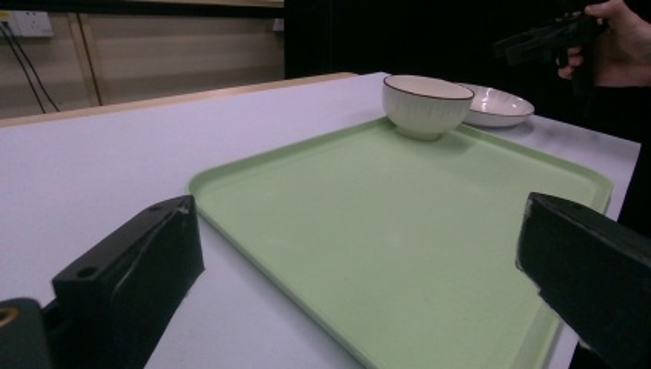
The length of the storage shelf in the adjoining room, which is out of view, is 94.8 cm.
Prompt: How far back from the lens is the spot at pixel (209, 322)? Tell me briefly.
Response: 183mm.

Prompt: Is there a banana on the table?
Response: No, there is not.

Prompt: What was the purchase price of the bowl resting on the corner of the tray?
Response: The price of the bowl cannot be determined from the photo.

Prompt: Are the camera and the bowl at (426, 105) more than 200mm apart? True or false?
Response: true

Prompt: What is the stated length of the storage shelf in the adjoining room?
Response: 94.8 cm.

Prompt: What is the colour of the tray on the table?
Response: The tray is light green.

